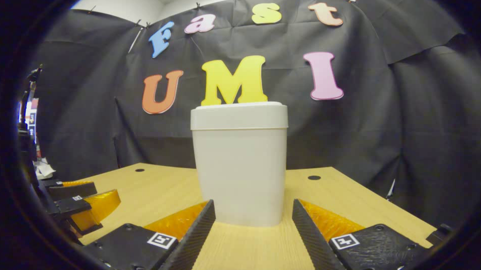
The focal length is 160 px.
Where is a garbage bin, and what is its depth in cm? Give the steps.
Pixel: (239, 163)
Edge pixels: (195, 164), (286, 164)
Apparent size = 286 − 195 = 91 px
Physical size ≈ 17.9 cm
Depth = focal length × physical size / apparent size = 160 × 17.9 / 91 = 31.5 cm
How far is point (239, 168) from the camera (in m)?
0.29
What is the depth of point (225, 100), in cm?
77.4
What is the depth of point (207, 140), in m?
0.30
